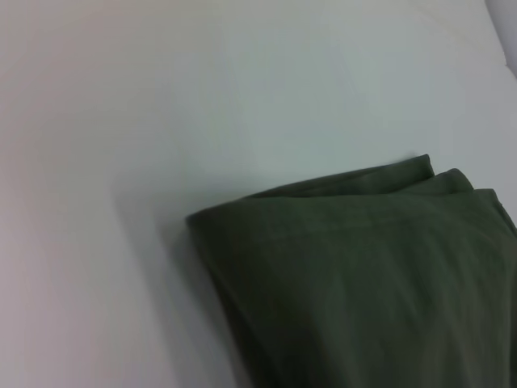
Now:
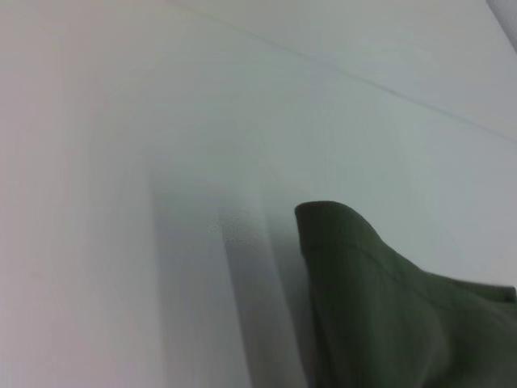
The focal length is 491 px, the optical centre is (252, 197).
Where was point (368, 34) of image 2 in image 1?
out of view
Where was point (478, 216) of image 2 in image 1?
[404, 94]
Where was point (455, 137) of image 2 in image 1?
[389, 12]
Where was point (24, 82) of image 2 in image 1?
out of view
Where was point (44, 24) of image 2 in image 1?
out of view
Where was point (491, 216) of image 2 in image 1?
[416, 96]
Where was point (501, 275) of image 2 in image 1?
[419, 153]
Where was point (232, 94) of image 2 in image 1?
out of view
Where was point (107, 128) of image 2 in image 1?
out of view
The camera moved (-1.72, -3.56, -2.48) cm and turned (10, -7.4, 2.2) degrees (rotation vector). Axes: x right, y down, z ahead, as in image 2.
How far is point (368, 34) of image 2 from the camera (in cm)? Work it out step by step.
Match in image 1: out of view, so can't triangulate
Depth by eye ≈ 45.4 cm
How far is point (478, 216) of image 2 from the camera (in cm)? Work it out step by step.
Match in image 1: (404, 94)
Lens distortion: small
Without the rotation = (404, 94) rotated by (-10, 7.4, -2.2) degrees = (470, 171)
Disparity in y = 171 − 216 = -45 px
Pixels from centre = 171 − 197 = -26 px
Depth = (focal length × move down − pixels from centre × move ahead) ÷ disparity = (491 × (-3.56) − (-26) × (-2.48)) ÷ (-45) = (-1747.96 − 64.48) ÷ (-45) = -1812.44 ÷ (-45) = 40.3 cm
